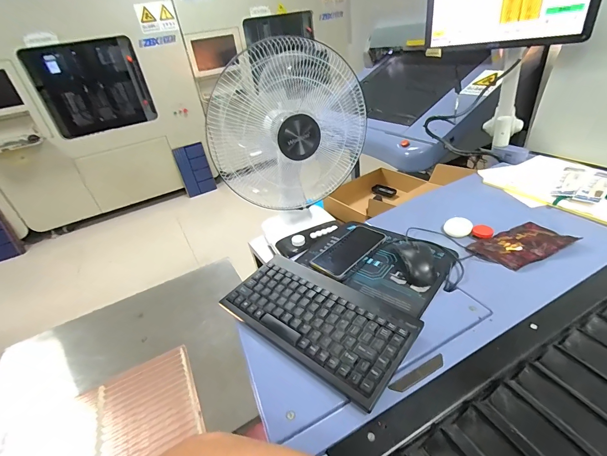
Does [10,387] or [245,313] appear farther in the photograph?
[10,387]

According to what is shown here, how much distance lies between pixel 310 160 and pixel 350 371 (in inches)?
29.52

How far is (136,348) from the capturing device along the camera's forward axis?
3.061ft

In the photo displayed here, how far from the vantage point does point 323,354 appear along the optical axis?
16.40 inches

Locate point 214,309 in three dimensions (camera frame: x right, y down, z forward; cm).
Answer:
(-24.6, 22.6, 85.9)

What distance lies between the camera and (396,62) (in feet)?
7.799

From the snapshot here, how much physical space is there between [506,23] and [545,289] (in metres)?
0.667

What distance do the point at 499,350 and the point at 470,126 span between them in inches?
55.80

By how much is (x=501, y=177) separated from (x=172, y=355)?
0.964 m

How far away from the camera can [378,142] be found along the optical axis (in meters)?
1.648

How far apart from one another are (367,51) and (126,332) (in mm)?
2440

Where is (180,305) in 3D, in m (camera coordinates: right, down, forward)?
(-0.409, 0.256, 1.026)

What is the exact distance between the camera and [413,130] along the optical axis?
1.599 m

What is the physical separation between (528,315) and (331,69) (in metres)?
0.784

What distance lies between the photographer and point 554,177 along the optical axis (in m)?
0.751

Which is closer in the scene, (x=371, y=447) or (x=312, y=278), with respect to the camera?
(x=371, y=447)

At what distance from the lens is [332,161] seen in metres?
1.007

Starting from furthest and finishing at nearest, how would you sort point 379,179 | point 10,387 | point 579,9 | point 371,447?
point 379,179
point 10,387
point 579,9
point 371,447

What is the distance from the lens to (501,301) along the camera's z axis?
48.2 cm

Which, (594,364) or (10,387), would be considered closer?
(594,364)

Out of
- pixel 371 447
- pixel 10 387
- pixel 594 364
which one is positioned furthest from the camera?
pixel 10 387

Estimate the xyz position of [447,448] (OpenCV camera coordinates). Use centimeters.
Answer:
(15.4, 23.5, 33.0)

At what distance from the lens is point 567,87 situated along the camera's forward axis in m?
0.805
